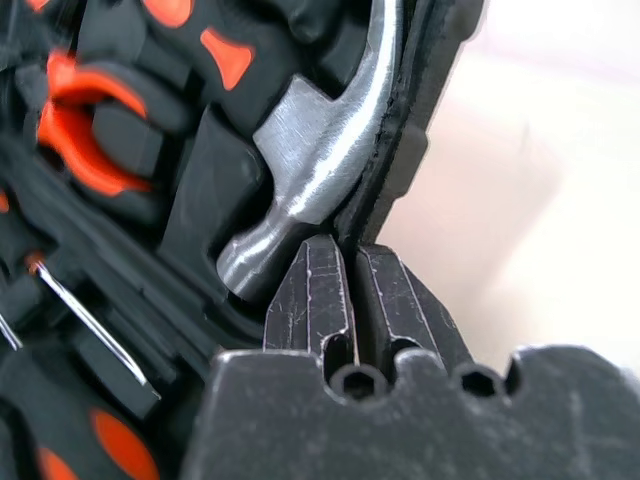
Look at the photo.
The depth of the hammer at pixel (320, 170) is 8.6 centimetres.
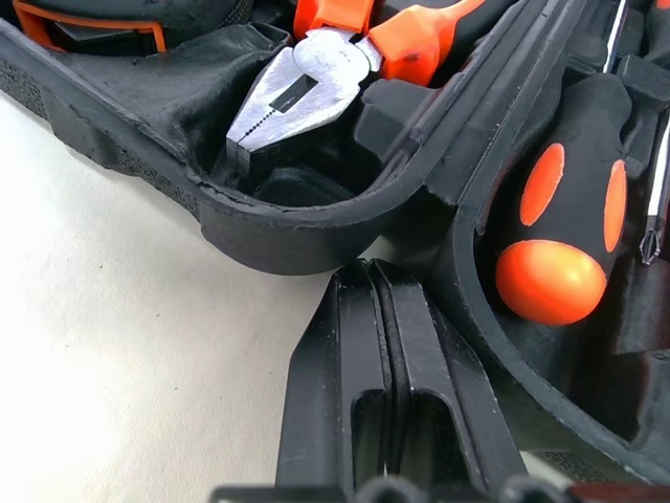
The depth of the hinge at pixel (370, 274) is 8.2 centimetres.
